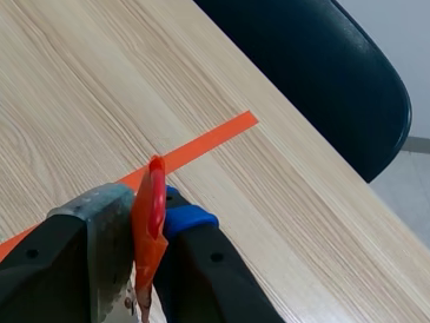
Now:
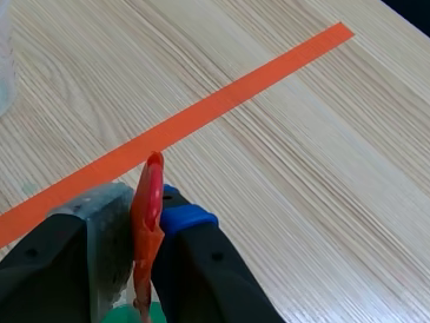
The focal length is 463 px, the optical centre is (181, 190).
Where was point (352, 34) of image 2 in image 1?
[257, 121]
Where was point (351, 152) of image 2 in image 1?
[245, 218]
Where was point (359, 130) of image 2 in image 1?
[253, 201]
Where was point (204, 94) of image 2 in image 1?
[138, 166]
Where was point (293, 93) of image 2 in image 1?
[206, 169]
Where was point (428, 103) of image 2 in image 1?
[306, 181]
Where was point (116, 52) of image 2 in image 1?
[71, 126]
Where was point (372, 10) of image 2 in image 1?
[274, 101]
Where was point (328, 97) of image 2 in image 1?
[232, 173]
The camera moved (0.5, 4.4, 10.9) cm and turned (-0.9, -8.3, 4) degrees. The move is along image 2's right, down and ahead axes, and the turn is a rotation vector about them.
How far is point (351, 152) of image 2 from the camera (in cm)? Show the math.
In image 1: (245, 218)
Lens distortion: small
With the camera's turn undone = (245, 218) rotated by (0.9, 8.3, -4) degrees = (317, 204)
Disparity in y = 204 - 152 = 52 px
Pixels from centre = 204 - 190 = 14 px
Depth = (focal length · move down - pixels from centre · move ahead) / disparity = (463 · 4.4 - 14 · 10.9) / 52 = (2037.2 - 152.6) / 52 = 1884.6 / 52 = 36.2 cm
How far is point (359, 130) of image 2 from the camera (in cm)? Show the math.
In image 1: (253, 201)
Lens distortion: small
With the camera's turn undone = (253, 201) rotated by (0.9, 8.3, -4) degrees = (324, 186)
Disparity in y = 186 - 130 = 56 px
Pixels from centre = 186 - 190 = -4 px
Depth = (focal length · move down - pixels from centre · move ahead) / disparity = (463 · 4.4 - (-4) · 10.9) / 56 = (2037.2 - (-43.6)) / 56 = 2080.8 / 56 = 37.2 cm
